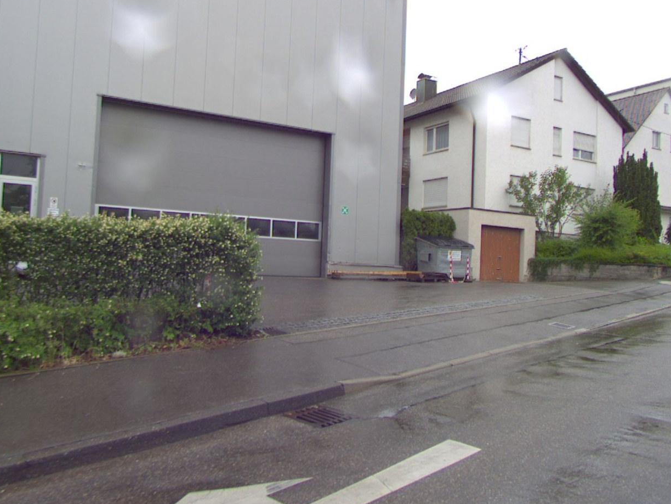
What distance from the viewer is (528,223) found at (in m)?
23.4

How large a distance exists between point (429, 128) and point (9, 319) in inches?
1044

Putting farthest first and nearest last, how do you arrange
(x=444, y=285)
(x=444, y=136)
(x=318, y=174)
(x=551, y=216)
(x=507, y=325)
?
(x=444, y=136)
(x=551, y=216)
(x=318, y=174)
(x=444, y=285)
(x=507, y=325)

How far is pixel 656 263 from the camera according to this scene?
67.8ft

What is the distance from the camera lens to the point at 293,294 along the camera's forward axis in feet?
40.4

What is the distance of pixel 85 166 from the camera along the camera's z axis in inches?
587

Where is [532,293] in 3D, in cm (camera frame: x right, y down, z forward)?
(511, 102, 1510)

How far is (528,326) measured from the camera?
986 cm

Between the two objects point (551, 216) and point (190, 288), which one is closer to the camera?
point (190, 288)

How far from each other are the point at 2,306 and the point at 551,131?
27.3 meters

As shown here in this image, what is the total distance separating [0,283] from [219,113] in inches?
479

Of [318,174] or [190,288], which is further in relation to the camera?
[318,174]

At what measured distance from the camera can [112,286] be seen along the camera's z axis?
252 inches

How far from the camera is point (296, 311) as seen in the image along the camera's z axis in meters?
9.78

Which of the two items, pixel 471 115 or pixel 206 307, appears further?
pixel 471 115

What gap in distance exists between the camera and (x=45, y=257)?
605cm

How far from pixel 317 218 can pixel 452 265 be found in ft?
16.7

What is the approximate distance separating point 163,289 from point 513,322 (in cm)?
629

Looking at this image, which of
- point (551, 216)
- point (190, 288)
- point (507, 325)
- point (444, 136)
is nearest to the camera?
point (190, 288)

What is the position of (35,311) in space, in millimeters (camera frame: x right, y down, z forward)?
(-3131, 599, 5389)

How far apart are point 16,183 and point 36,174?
0.56m

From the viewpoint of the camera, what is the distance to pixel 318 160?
19.5m

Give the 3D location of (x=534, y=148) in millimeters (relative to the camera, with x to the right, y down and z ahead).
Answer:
(9422, -4786, 27238)
